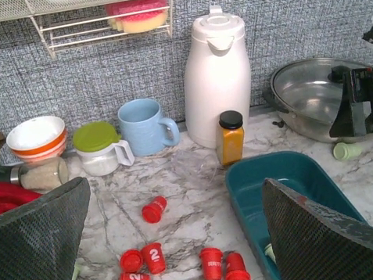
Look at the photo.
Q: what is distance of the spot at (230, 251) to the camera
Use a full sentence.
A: The spot at (230, 251) appears at a camera distance of 47.9 cm.
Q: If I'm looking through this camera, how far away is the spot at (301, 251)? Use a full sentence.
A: The distance between the lens and the spot at (301, 251) is 10.3 cm.
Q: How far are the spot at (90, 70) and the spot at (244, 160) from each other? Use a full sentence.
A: As the crow flies, the spot at (90, 70) to the spot at (244, 160) is 36.5 cm.
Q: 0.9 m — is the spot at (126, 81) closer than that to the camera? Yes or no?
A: yes
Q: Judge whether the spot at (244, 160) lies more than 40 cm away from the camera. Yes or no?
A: yes
